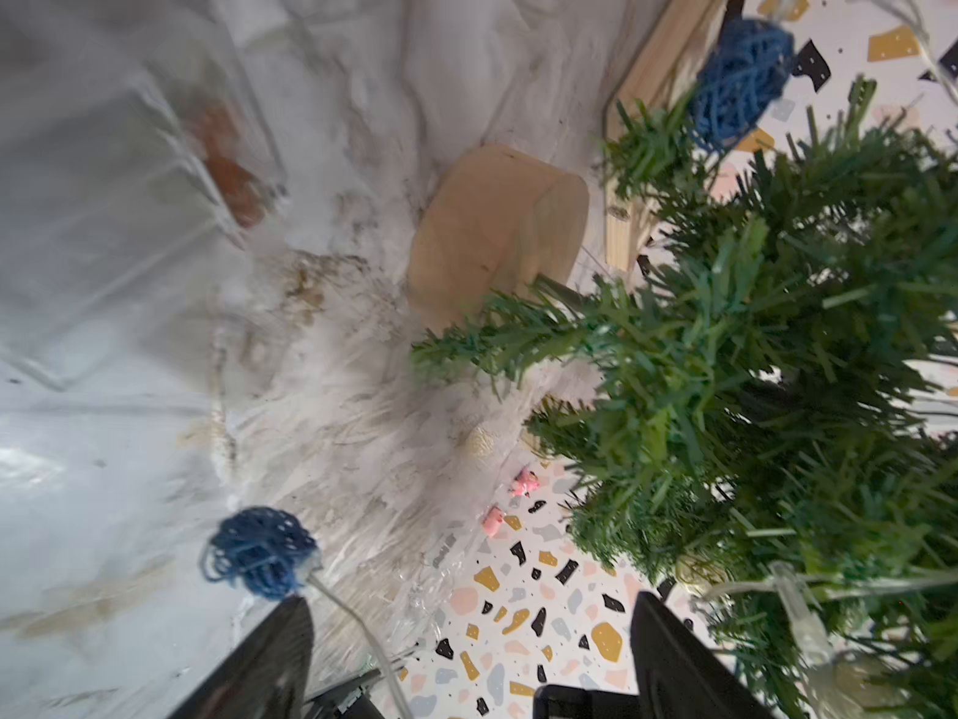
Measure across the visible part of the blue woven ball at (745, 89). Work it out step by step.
True span: about 2.3 cm
Edges: (703, 67), (769, 102)
Span in the image = sqrt((769 - 703)^2 + (102 - 67)^2) = 75 px
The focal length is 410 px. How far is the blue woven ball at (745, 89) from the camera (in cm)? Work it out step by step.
Depth = focal length * true span / span in the image = 410 * 2.3 / 75 = 12.6 cm
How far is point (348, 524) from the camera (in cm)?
31.2
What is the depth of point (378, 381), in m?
0.248
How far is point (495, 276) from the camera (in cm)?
18.8
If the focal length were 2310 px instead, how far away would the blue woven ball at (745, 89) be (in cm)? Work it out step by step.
Depth = focal length * true span / span in the image = 2310 * 2.3 / 75 = 70.8 cm
